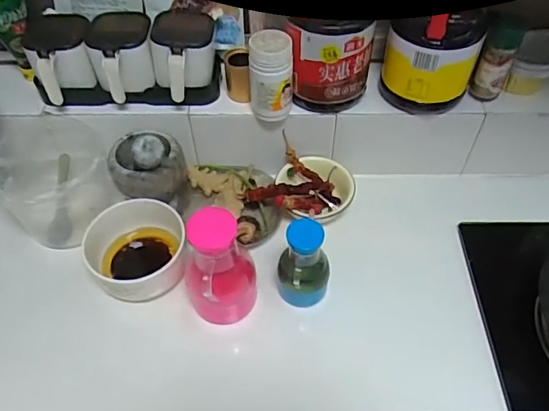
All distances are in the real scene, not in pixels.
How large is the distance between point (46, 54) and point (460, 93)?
527 millimetres

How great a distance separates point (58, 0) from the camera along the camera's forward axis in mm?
661

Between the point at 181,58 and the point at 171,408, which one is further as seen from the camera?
the point at 171,408

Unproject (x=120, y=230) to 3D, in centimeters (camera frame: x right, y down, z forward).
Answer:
(-21.0, 3.5, 65.4)

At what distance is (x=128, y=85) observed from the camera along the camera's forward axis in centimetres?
62.5

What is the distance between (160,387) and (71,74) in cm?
44.3

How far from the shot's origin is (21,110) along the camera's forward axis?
693 mm

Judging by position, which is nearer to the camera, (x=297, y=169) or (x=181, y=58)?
(x=181, y=58)

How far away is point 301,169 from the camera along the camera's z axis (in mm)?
686

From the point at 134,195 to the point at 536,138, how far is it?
1.790 feet

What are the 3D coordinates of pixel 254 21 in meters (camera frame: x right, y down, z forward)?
(-0.029, -0.264, 0.685)

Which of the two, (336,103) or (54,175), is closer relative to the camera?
(336,103)

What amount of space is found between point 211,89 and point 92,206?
0.743 ft

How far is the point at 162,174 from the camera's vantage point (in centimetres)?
61.8

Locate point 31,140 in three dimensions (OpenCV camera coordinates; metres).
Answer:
(-0.339, -0.091, 0.669)

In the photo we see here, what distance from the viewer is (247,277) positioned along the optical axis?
0.56 m

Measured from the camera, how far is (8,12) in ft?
2.02

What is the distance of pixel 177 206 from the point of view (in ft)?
2.21

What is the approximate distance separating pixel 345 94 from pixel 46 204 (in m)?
0.44

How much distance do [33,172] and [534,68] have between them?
699mm

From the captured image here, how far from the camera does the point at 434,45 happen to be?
1.822 ft
